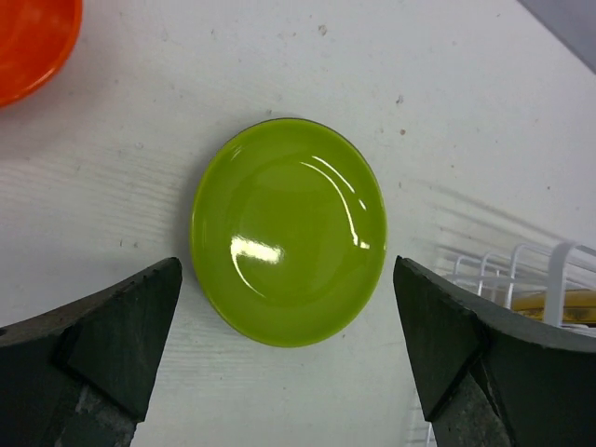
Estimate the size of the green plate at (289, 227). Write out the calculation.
Actual size ~ 14.9 cm
Edges: (282, 345), (293, 119)
Size in the image = sqrt((293 - 282)**2 + (345 - 119)**2) = 226 px
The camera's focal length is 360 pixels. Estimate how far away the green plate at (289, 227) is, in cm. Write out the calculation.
Distance = focal length * actual size / size in the image = 360 * 14.9 / 226 = 23.7 cm
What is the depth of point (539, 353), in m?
0.059
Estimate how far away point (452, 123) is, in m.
0.350
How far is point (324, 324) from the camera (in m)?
0.257
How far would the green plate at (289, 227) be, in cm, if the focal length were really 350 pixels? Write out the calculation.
Distance = focal length * actual size / size in the image = 350 * 14.9 / 226 = 23.1 cm
